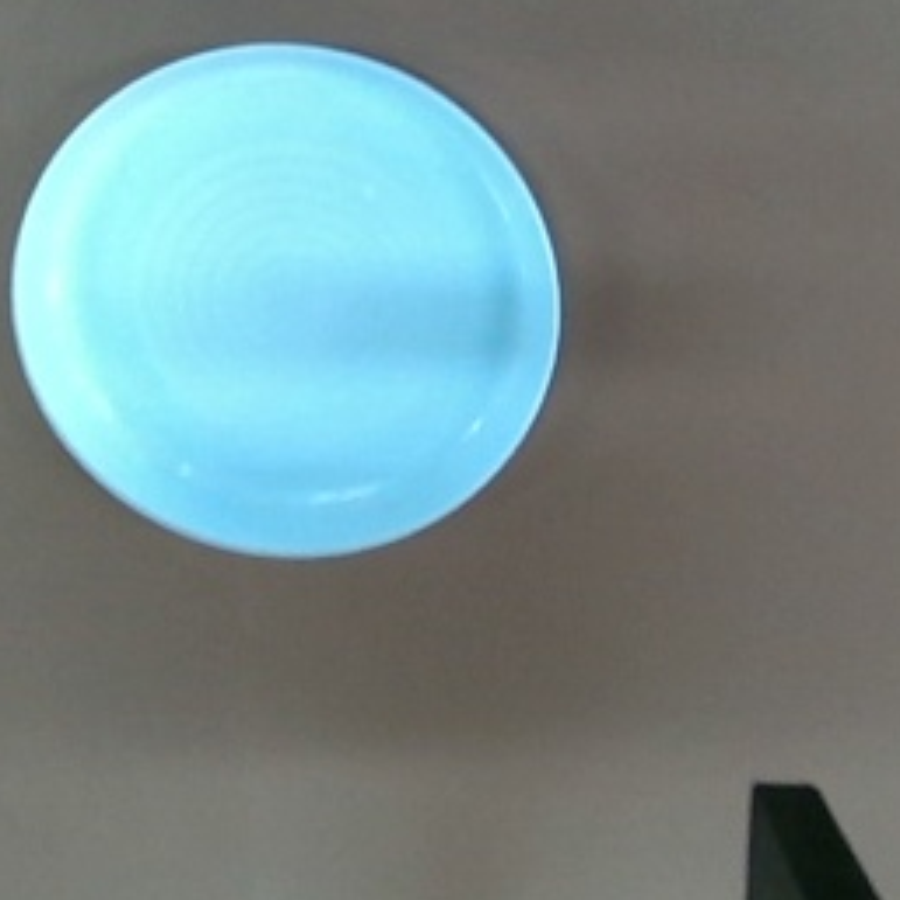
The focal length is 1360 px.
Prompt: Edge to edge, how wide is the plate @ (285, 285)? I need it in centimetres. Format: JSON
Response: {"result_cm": 18.8}

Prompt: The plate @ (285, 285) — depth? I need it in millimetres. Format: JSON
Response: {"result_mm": 472}

